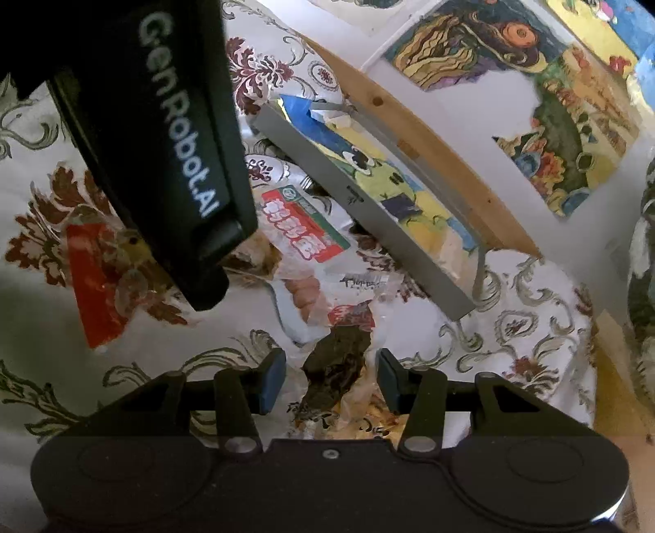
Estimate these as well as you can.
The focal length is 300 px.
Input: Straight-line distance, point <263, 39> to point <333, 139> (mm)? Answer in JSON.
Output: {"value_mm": 216}
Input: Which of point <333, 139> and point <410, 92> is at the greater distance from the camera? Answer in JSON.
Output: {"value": "point <410, 92>"}
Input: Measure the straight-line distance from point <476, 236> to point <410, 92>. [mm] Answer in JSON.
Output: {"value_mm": 337}
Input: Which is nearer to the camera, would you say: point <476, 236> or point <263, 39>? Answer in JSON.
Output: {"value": "point <263, 39>"}
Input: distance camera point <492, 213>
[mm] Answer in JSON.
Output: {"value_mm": 519}
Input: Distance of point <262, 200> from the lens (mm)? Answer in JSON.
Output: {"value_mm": 181}
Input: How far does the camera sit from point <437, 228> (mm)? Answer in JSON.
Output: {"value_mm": 483}
